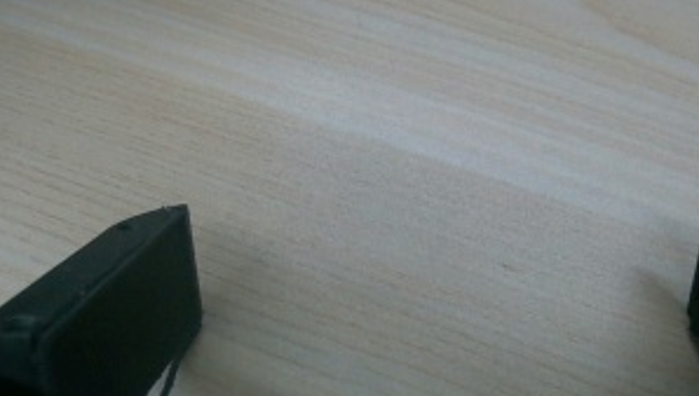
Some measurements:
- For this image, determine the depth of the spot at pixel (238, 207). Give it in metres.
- 0.111m
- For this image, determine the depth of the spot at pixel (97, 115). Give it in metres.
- 0.125m
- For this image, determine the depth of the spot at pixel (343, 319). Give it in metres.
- 0.099m
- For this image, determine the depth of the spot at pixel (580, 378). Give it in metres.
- 0.090m
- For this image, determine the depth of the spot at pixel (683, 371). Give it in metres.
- 0.088m
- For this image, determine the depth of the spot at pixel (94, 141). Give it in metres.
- 0.122m
